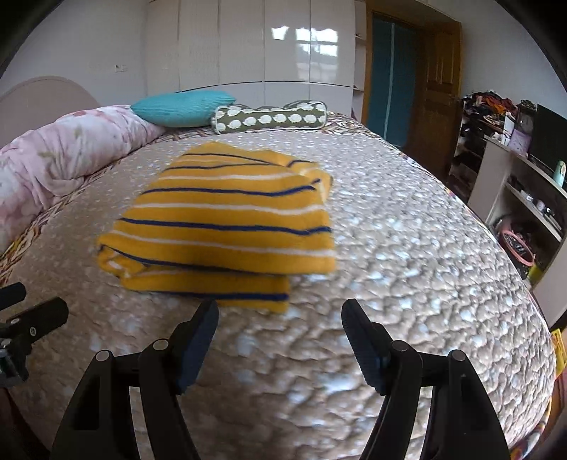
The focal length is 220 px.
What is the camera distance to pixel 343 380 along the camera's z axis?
0.113m

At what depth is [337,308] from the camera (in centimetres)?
15.6

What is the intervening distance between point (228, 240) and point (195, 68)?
223.5 cm

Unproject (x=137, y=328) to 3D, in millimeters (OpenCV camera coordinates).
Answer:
(-111, 67, 135)

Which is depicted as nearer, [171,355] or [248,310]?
[171,355]

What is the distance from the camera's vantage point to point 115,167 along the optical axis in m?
0.482

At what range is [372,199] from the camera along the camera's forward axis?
0.949 feet

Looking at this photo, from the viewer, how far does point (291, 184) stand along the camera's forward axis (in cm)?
19.2

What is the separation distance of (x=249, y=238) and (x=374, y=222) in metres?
0.157

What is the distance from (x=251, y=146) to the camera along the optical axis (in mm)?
493

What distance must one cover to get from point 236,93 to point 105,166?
1.622 metres

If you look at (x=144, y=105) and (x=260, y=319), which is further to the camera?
(x=144, y=105)

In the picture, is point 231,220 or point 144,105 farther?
point 144,105

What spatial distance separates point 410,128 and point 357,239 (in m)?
3.269

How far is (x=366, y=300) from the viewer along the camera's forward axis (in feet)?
0.523

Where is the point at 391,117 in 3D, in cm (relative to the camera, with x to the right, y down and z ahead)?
(158.2, -180.4, 241.3)

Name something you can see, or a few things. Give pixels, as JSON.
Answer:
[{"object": "wooden door", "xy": [439, 91]}]

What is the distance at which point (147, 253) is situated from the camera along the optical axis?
15.4cm
